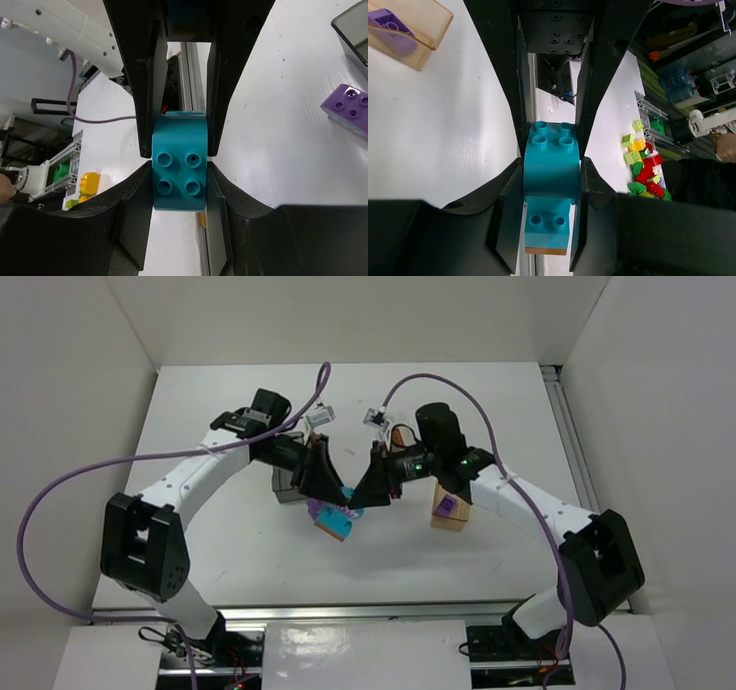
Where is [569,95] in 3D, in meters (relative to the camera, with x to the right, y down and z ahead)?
(0.043, -0.112, 0.562)

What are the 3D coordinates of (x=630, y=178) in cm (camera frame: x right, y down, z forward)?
(22.8, 11.2, 65.9)

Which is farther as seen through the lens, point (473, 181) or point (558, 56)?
point (558, 56)

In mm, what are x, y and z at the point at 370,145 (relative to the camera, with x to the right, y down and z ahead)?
(-216, 6, 267)

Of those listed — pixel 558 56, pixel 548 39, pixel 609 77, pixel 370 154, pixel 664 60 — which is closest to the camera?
pixel 609 77

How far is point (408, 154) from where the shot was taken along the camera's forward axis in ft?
0.954

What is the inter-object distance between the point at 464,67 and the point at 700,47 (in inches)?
183.60

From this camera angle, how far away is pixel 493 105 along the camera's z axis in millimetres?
407

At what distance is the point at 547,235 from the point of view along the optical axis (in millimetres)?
150

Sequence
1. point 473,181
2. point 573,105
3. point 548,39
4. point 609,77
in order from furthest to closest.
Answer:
point 573,105 > point 473,181 > point 548,39 > point 609,77

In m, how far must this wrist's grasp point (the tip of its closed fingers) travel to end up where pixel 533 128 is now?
0.025

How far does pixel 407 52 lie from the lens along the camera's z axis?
307 mm

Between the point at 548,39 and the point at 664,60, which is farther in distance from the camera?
the point at 664,60

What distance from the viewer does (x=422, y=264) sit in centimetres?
2.9

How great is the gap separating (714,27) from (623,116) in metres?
4.320

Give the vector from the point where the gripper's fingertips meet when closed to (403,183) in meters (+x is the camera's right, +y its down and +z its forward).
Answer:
(-0.178, 0.037, 0.128)

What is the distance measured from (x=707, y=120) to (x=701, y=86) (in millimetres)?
3965

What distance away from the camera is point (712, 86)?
4.119 m

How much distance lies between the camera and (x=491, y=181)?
101 millimetres

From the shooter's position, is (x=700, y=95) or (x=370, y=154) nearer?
(x=370, y=154)

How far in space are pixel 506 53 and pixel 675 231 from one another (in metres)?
0.105

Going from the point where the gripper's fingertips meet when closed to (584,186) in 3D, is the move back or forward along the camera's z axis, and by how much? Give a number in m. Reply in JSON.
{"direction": "back", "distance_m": 0.052}

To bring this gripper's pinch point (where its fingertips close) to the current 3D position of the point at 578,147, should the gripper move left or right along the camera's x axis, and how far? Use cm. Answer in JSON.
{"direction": "right", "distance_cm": 2.4}

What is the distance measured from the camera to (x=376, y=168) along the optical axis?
26.4 cm

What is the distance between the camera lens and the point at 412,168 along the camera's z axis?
0.289 m

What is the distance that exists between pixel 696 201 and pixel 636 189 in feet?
1.339
